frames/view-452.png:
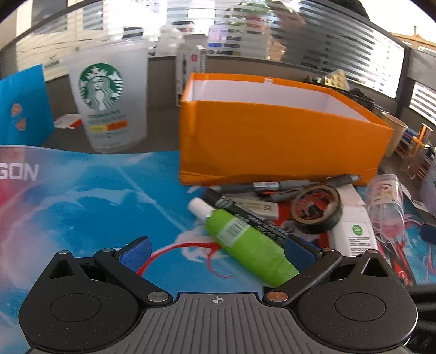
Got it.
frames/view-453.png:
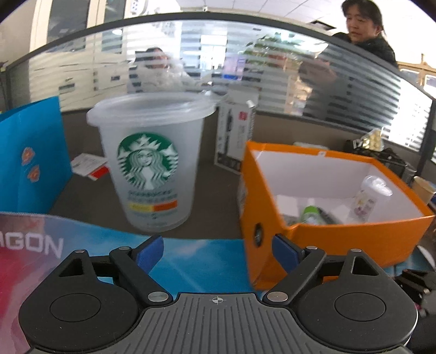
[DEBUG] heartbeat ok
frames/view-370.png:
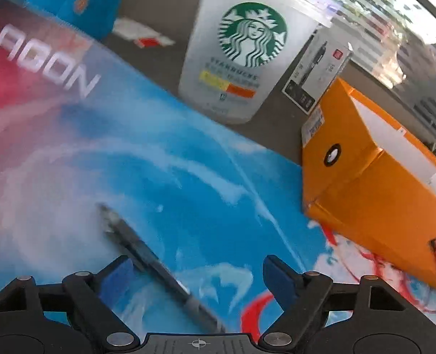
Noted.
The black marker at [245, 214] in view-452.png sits 18.3 centimeters from the camera.
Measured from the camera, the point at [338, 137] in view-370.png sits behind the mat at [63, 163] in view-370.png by 7.4 centimeters.
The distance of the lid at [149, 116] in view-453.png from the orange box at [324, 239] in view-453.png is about 19.8 centimeters.
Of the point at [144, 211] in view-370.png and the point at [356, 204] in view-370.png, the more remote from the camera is the point at [356, 204] in view-370.png.
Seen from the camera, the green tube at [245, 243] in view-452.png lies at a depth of 16.0 centimeters.
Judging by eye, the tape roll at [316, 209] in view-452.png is 20.6 centimeters from the camera.
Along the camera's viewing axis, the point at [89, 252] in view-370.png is 15.0 centimeters out.
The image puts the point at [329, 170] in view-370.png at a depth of 24.6 centimeters.
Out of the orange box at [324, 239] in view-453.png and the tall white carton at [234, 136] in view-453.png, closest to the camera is the orange box.
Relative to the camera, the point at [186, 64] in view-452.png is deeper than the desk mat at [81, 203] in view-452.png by 17.8 centimeters.
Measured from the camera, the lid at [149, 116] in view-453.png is 17.7 centimeters away.
